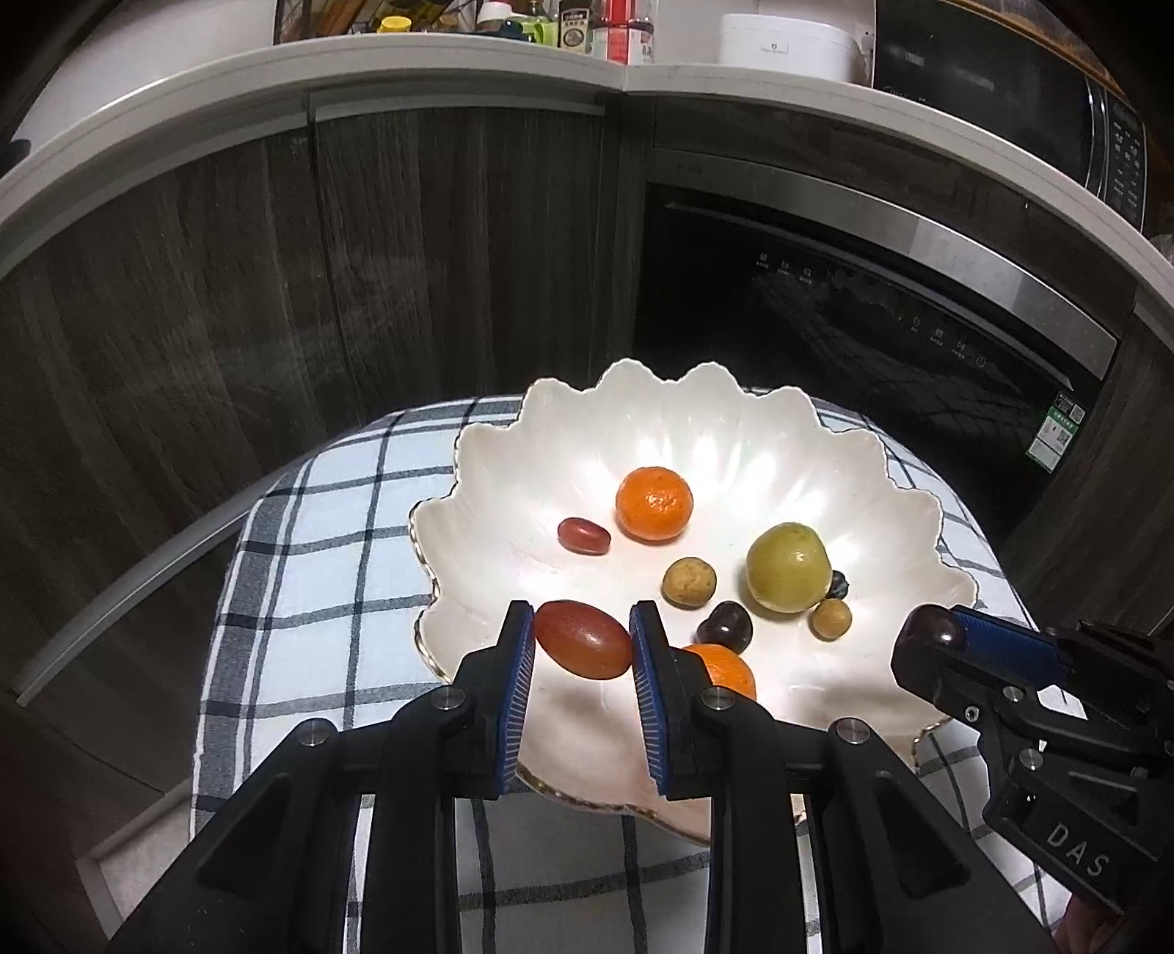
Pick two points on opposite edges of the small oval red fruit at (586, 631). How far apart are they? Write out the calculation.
True span ≈ 1.8 cm
Endpoints: (566, 668), (599, 609)
Span in pixels = √((599 − 566)² + (668 − 609)²) = 68 px
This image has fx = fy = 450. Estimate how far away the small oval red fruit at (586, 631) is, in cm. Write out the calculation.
Depth = focal length × true span ÷ span in pixels = 450 × 1.8 ÷ 68 = 11.9 cm
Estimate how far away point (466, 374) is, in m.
0.502
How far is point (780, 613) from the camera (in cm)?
22.9
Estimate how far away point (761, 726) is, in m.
0.068
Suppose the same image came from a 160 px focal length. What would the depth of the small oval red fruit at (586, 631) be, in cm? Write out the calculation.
Depth = focal length × true span ÷ span in pixels = 160 × 1.8 ÷ 68 = 4.2 cm
